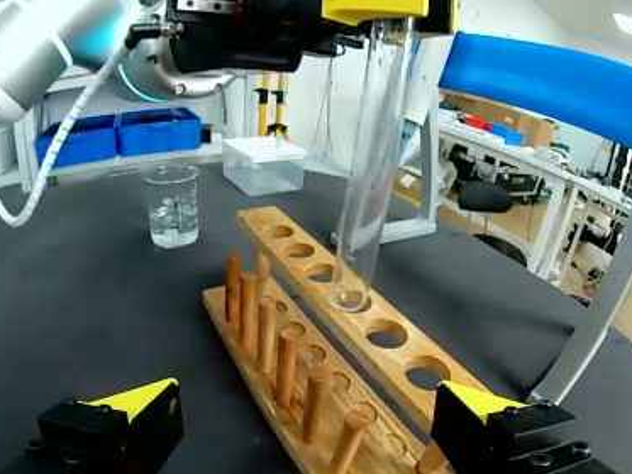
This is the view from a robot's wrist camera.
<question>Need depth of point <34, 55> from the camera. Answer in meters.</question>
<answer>0.198</answer>
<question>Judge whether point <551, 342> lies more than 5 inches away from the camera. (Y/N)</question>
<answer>Y.</answer>
